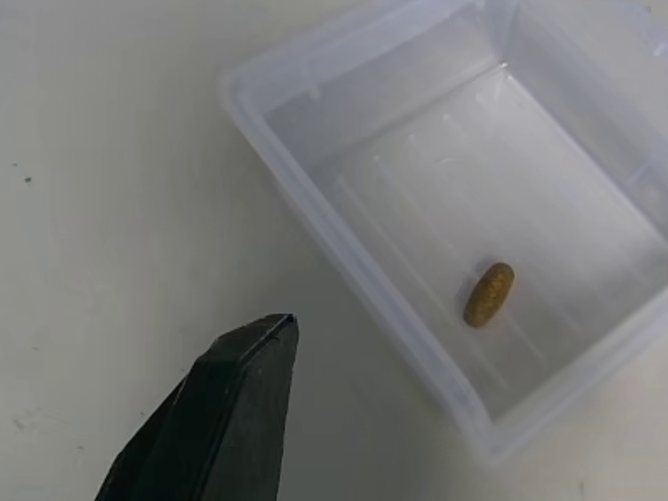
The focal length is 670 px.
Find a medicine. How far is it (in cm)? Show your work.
Position in the image: (490, 294)
Opposite edges: (472, 327), (504, 264)
Size in pixels = sqrt((504 - 472)^2 + (327 - 264)^2) = 71 px
Actual size ≈ 2.0 cm
Distance from the camera = focal length * actual size / size in pixels = 670 * 2.0 / 71 = 18.9 cm
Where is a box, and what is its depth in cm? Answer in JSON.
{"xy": [414, 95], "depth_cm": 21.0}
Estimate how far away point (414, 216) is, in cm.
20.1
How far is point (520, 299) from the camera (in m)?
0.193
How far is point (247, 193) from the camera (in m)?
0.193
